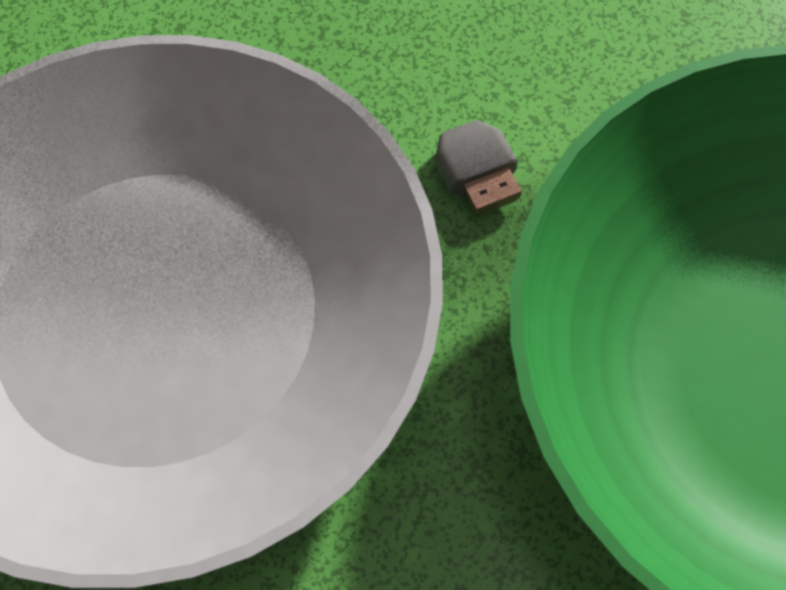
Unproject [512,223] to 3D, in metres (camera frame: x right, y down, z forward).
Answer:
(0.034, -0.020, 0.314)

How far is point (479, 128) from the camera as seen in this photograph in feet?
1.04

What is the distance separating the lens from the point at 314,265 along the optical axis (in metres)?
0.30

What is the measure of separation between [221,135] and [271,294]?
5.0cm

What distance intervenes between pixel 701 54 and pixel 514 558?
6.53 inches

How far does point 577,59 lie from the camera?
33.8 cm

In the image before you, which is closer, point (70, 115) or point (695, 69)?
point (695, 69)

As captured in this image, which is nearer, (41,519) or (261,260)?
(41,519)

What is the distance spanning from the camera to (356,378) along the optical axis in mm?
279

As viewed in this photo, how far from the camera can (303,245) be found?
30.6cm

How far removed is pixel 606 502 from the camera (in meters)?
0.25

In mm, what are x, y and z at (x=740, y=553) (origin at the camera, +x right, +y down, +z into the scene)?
(83, 61, 264)

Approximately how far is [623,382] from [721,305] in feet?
0.12

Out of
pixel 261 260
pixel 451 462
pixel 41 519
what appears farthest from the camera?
pixel 261 260

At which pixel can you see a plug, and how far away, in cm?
[478, 165], 31.1 cm

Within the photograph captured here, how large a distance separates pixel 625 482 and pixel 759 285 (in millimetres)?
74

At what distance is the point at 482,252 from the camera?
1.017ft

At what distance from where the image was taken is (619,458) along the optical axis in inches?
10.61
